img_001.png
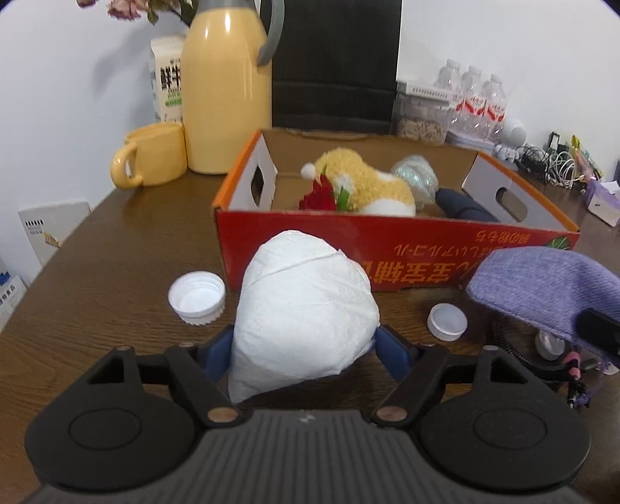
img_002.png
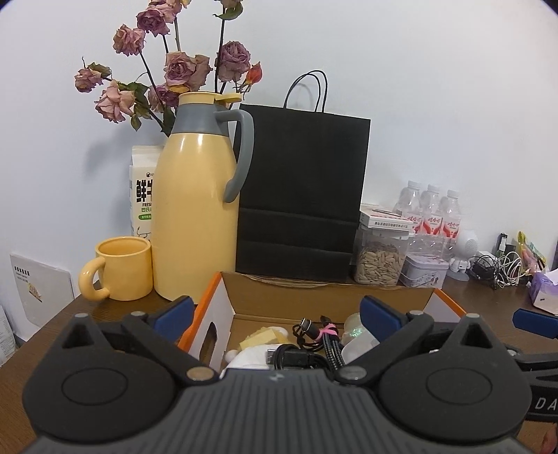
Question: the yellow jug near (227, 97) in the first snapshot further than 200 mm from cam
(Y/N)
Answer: Y

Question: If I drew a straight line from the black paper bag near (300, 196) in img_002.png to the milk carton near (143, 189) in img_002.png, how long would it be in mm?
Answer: roughly 282 mm

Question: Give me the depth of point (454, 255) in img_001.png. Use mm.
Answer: Looks like 196 mm.

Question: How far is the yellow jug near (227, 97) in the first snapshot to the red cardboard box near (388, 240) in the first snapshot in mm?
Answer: It comes to 300 mm.

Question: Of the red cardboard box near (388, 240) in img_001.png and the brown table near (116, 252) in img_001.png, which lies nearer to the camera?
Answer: The red cardboard box, by the look of it.

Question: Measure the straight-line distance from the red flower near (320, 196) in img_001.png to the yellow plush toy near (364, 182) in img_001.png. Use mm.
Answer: About 41 mm.

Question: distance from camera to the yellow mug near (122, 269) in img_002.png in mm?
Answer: The camera is 329 mm from the yellow mug near (122, 269) in img_002.png.

